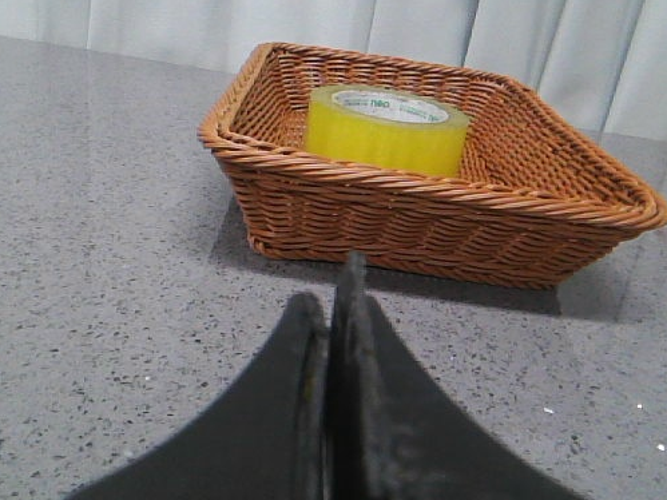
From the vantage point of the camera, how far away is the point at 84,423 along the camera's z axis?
0.23m

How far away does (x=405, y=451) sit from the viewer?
71 millimetres

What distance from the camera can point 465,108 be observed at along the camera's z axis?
61.8cm

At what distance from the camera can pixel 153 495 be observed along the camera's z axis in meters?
0.06

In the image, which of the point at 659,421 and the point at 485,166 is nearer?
the point at 659,421

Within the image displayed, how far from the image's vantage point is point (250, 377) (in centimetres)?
9.1

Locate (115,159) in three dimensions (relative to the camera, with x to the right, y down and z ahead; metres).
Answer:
(-0.151, -0.063, 0.454)

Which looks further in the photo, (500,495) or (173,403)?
(173,403)

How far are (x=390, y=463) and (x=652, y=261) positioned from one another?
427mm

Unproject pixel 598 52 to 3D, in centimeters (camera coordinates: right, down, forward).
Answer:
(31.6, -23.5, 76.8)

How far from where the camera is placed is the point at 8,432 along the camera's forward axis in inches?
8.72

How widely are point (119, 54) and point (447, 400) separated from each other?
76.0cm

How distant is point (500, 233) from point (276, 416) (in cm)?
26.6

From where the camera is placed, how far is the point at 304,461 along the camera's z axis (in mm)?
73

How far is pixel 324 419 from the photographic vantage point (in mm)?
104

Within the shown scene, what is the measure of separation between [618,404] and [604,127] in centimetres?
60.0

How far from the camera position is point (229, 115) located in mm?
349

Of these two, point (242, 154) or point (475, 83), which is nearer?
point (242, 154)

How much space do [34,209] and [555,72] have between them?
0.62 meters

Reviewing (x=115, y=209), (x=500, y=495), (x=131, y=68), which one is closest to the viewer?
(x=500, y=495)

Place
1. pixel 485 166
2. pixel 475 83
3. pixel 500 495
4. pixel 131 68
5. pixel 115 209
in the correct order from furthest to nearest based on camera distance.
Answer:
pixel 131 68
pixel 475 83
pixel 485 166
pixel 115 209
pixel 500 495

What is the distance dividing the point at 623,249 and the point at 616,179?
9.6cm

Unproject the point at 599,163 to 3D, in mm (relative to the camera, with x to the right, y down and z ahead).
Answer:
(162, -52, 396)
